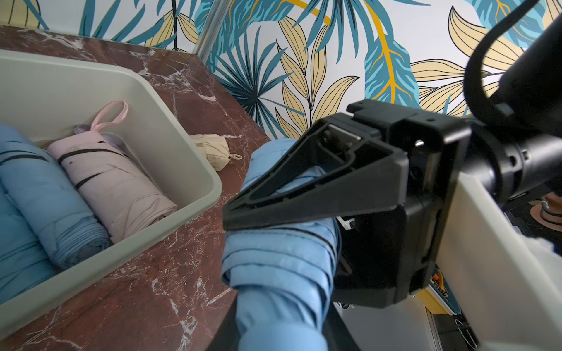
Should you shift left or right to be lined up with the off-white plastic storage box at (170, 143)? Left.
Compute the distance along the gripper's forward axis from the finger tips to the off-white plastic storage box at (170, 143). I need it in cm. About 20.4 centimetres.
